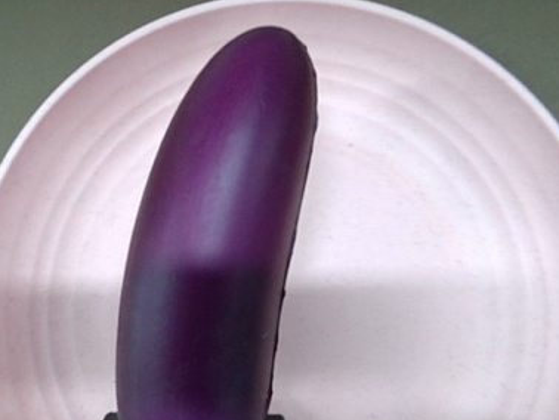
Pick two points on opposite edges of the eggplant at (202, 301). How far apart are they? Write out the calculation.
Real size ≈ 3.6 cm
Edge pixels: (121, 290), (278, 313)
Size in pixels = √((278 - 121)² + (313 - 290)²) = 159 px
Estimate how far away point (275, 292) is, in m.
0.127
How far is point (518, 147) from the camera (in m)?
0.176
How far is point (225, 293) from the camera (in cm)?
11.9
